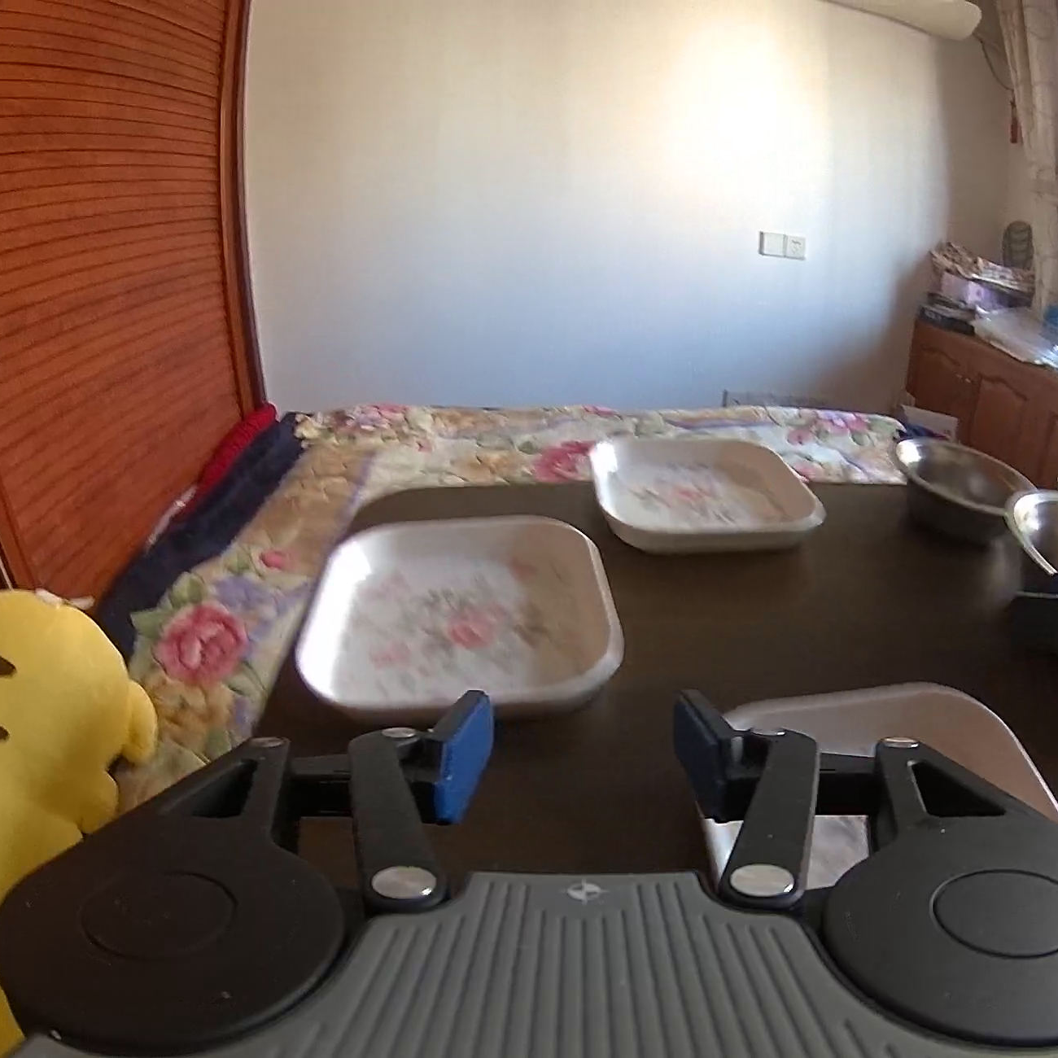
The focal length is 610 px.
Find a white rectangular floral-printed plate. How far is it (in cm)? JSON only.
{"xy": [420, 611], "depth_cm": 31.6}
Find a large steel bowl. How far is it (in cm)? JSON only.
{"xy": [958, 504], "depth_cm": 36.0}
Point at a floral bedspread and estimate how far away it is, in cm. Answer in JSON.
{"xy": [207, 652], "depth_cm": 58.7}
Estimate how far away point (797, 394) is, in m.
2.162
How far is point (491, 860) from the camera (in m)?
0.199
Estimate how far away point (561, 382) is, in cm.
210.1
